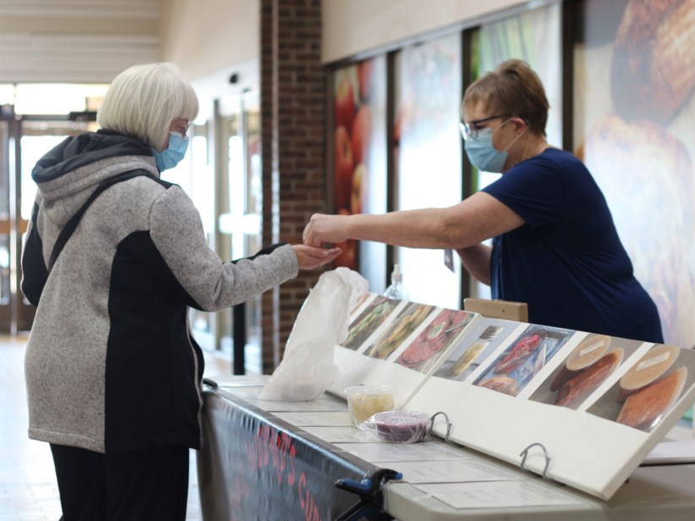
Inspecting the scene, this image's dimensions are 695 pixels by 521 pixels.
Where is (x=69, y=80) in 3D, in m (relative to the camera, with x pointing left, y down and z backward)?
(3.59, -2.33, -13.26)

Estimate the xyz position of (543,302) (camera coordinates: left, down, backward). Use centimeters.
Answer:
(-53, 11, -276)

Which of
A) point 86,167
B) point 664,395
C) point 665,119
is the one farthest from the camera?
point 665,119

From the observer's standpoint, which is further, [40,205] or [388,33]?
[388,33]

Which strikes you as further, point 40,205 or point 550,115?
point 550,115

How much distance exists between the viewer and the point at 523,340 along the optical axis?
90.4 inches

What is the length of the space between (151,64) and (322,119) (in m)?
6.41

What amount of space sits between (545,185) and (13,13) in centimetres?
1185

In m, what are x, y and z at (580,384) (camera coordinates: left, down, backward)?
(-0.46, 0.24, -2.02)

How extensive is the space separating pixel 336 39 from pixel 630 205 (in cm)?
407

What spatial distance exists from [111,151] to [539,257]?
115 centimetres

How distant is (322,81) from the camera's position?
353 inches

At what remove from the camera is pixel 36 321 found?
8.24 ft

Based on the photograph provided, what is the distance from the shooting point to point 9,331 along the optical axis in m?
13.6

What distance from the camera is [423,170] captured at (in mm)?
7465

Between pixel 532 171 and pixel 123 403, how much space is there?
1207 mm

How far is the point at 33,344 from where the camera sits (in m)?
2.49

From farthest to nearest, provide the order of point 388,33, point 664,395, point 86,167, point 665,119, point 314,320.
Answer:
1. point 388,33
2. point 665,119
3. point 314,320
4. point 86,167
5. point 664,395

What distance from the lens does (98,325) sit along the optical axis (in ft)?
7.92

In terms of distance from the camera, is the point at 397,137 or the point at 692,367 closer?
the point at 692,367

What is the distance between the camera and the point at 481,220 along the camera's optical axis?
272 cm

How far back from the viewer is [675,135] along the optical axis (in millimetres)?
4929

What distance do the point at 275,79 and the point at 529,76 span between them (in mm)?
6291
